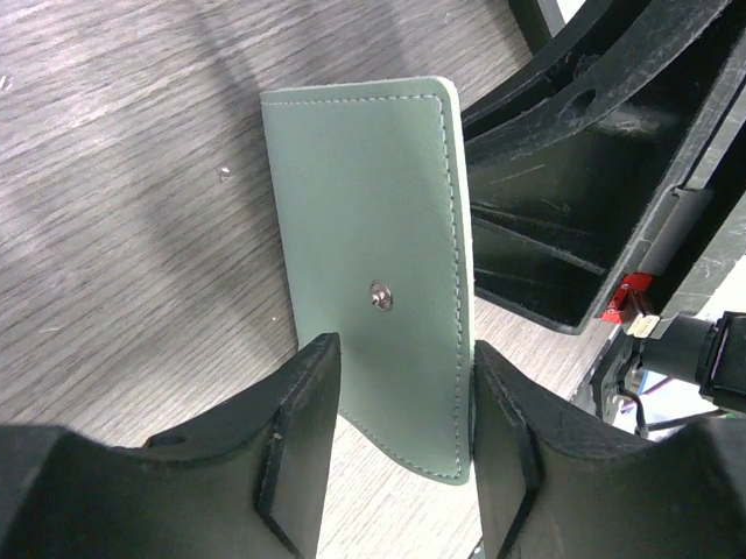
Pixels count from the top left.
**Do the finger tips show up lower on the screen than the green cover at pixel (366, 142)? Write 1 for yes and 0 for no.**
1.

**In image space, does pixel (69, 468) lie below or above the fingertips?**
In the photo, pixel (69, 468) is below the fingertips.

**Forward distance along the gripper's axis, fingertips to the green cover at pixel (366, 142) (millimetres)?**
21mm or so.

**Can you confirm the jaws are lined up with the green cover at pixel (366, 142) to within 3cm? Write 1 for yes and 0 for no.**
0

